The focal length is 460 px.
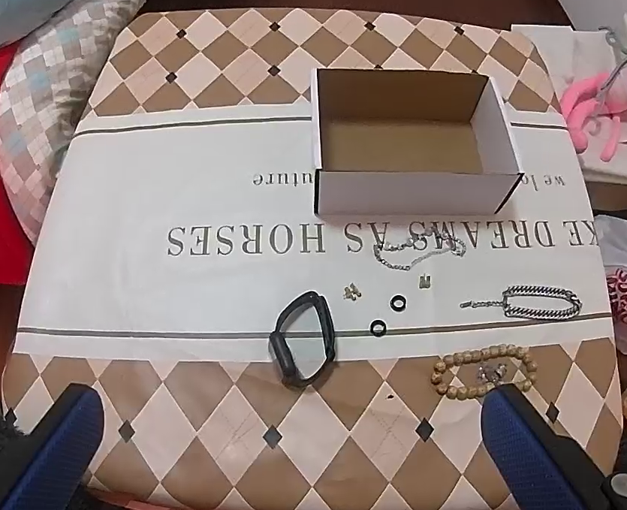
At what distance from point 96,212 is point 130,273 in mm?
81

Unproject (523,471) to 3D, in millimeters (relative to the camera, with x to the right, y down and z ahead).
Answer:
(47, 48, 87)

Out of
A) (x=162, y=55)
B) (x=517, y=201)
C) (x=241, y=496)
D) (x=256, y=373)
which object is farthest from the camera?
(x=162, y=55)

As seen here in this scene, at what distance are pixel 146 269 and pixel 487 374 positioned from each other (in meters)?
0.31

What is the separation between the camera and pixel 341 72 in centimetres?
41.4

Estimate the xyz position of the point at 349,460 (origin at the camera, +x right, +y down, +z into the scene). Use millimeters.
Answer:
(29, 160, 335)

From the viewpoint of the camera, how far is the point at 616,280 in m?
0.71

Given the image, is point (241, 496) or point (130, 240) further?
point (130, 240)

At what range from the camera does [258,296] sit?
38.9 cm

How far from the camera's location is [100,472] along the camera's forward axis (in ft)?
1.05

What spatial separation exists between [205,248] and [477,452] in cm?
29.5

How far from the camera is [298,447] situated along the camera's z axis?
339 mm

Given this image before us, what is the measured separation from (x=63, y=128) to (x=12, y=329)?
561mm

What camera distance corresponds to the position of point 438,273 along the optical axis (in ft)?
1.31

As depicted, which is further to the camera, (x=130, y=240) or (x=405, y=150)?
(x=405, y=150)

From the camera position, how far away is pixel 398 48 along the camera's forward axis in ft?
1.71

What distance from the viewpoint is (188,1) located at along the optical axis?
1.24m
